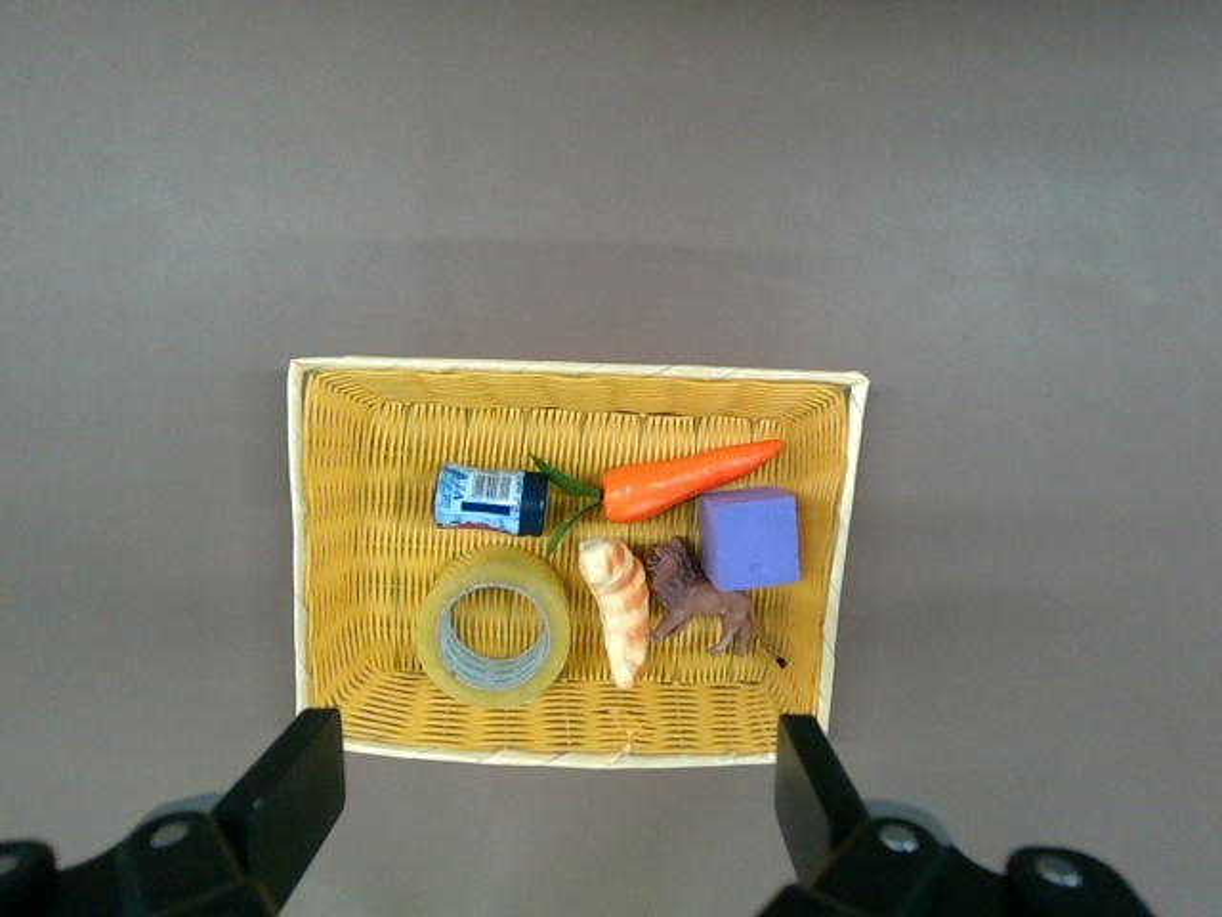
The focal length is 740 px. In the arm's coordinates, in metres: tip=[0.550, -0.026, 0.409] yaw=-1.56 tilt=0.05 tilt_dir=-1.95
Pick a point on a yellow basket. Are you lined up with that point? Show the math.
Yellow basket: at (375, 425)
Where the gripper would land: (572, 472)
Gap right in the image: about -0.145 m
Gap up in the image: about 0.037 m
Image right, in the arm's axes = (cos(yaw), sin(yaw)) = (cos(-1.56), sin(-1.56)) = (0.011, -1.000)
Image up, in the arm's axes = (-sin(yaw), cos(yaw)) = (1.000, 0.011)
Move = gap right * image right + gap up * image up = -0.145 * (0.011, -1.000) + 0.037 * (1.000, 0.011) = (0.035, 0.145) m
Target = tip + move = (0.550, -0.026) + (0.035, 0.145) = (0.585, 0.119) m
Distance to move = sqrt(0.035^2 + 0.145^2) = 0.149 m
Lined up (within 0.02 m)? 0.149 >= 0.02, so no
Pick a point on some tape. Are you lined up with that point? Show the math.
Tape: at (478, 679)
Where the gripper would land: (572, 472)
Gap right in the image: about -0.073 m
Gap up in the image: about -0.147 m
Image right, in the arm's axes = (cos(yaw), sin(yaw)) = (cos(-1.56), sin(-1.56)) = (0.011, -1.000)
Image up, in the arm's axes = (-sin(yaw), cos(yaw)) = (1.000, 0.011)
Move = gap right * image right + gap up * image up = -0.073 * (0.011, -1.000) + (-0.147) * (1.000, 0.011) = (-0.148, 0.071) m
Target = tip + move = (0.550, -0.026) + (-0.148, 0.071) = (0.402, 0.045) m
Distance to move = sqrt((-0.148)^2 + 0.071^2) = 0.164 m
Lined up (within 0.02 m)? 0.164 >= 0.02, so no
